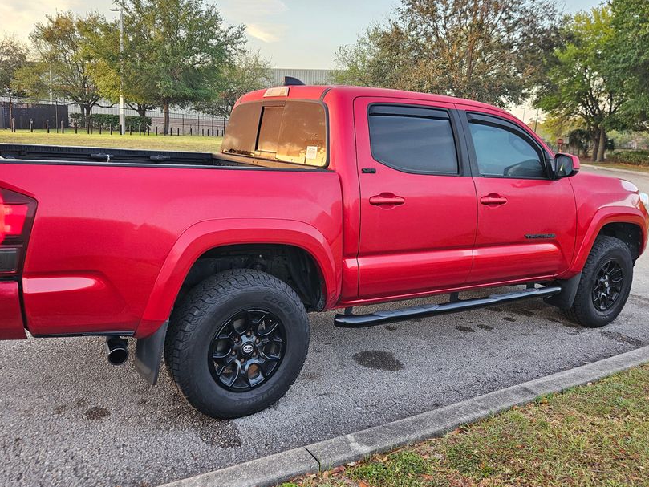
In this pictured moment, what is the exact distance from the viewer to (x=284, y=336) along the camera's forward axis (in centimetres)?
295

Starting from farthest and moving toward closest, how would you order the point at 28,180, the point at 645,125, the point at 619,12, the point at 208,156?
the point at 645,125 → the point at 619,12 → the point at 208,156 → the point at 28,180

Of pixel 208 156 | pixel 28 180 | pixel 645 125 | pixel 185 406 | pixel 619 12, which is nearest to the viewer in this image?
pixel 28 180

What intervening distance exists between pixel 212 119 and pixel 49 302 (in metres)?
61.6

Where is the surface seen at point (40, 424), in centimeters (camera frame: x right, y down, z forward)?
(-156, 99, 270)

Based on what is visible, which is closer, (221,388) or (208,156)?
(221,388)

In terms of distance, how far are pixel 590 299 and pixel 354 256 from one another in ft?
8.76

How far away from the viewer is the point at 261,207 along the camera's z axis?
9.02 ft

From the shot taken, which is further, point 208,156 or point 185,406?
point 208,156

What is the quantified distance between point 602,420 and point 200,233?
8.11ft

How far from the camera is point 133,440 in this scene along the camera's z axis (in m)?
2.65

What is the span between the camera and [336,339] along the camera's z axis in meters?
4.22

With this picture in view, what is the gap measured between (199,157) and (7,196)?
2.42 m

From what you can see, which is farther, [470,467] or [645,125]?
[645,125]

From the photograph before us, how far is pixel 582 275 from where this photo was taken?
14.9ft

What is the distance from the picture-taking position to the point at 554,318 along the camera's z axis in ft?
16.8

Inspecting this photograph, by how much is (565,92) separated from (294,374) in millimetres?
40098

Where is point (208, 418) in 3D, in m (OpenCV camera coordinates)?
(-0.68, 1.02, 2.93)

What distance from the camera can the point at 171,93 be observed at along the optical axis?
3921 centimetres

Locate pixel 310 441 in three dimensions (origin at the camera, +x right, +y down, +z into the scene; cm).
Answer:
(-8, 108, 278)

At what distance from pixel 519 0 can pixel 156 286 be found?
31.4 meters

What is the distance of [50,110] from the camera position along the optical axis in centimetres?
3900

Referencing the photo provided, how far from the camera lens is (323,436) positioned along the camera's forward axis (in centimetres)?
283
